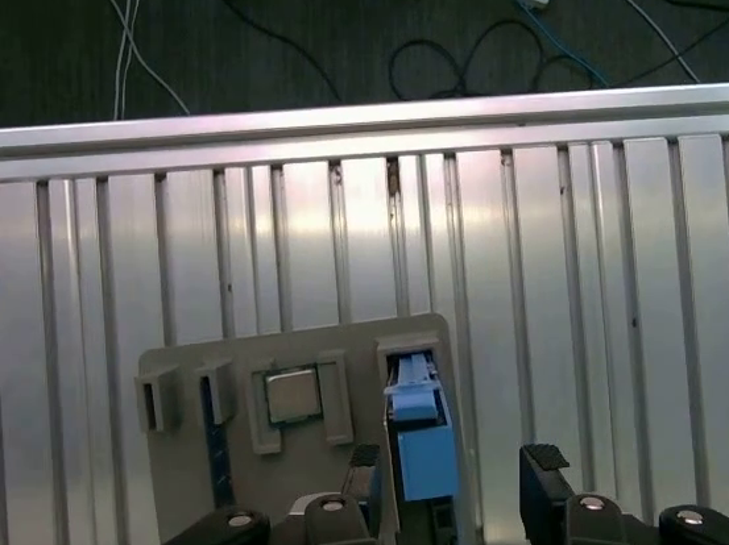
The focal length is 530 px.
- How wide is the small square metallic chip, for grasping purposes? Tell me briefly.
- roughly 3.2 centimeters
- Which lies at the greater depth: the matte grey plastic holder or the disk? Answer in a sentence.
- I'd go with the matte grey plastic holder.
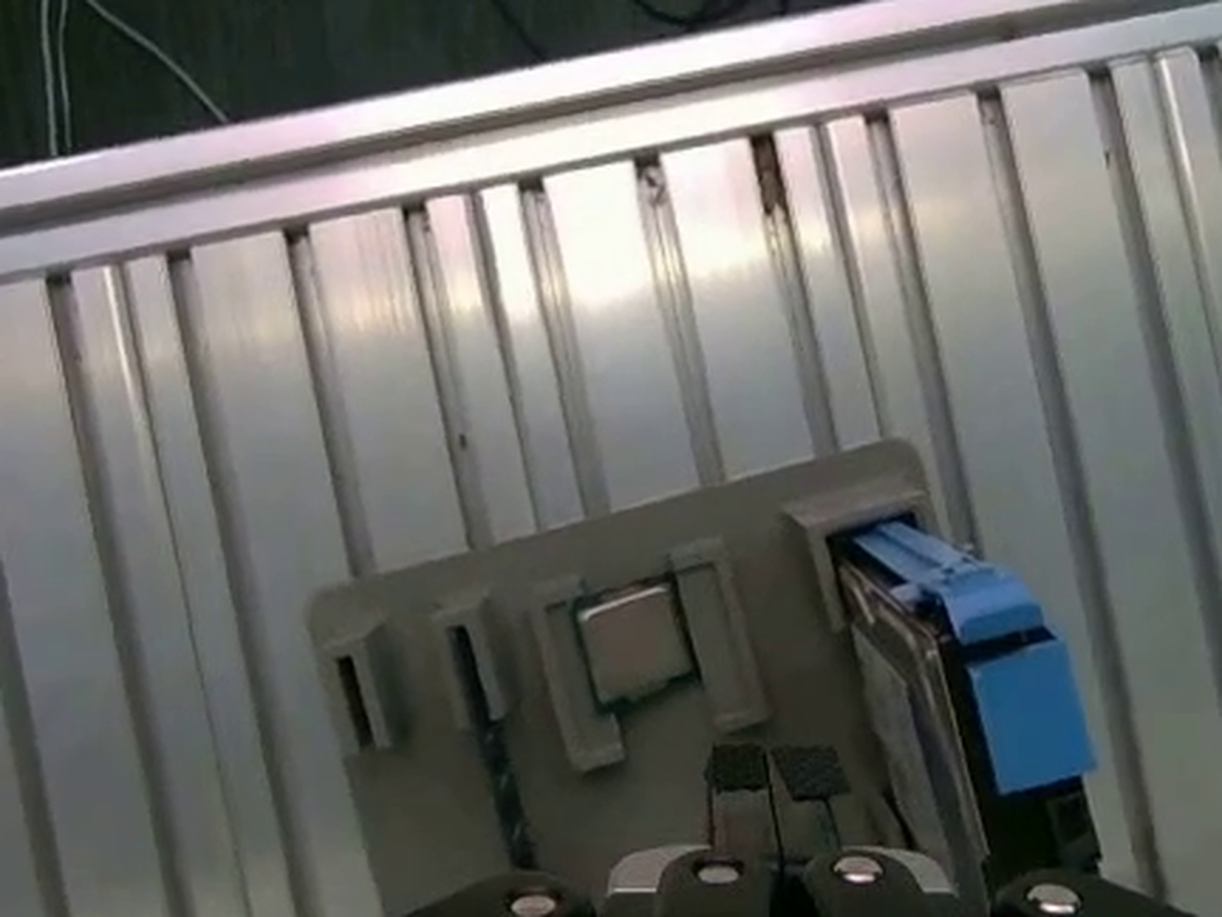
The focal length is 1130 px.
- How wide is the small chip, for grasping purposes? Tell me briefly.
- roughly 3.2 centimeters
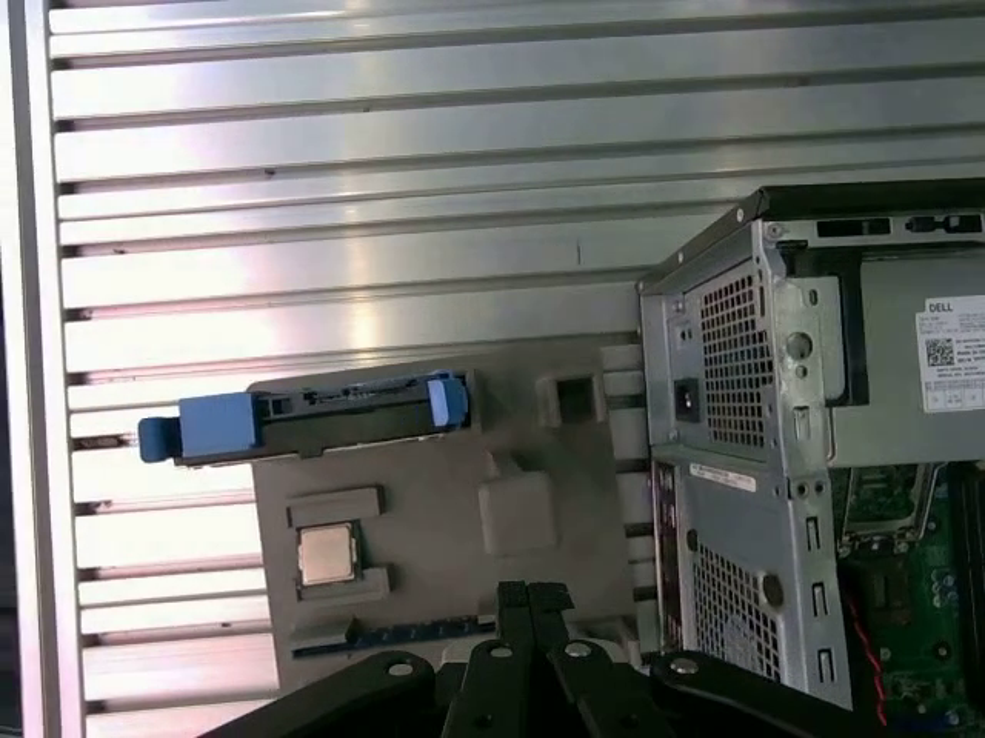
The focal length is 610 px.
- How wide is the small square chip, for grasping purposes? Tell me briefly.
- roughly 3.4 centimeters
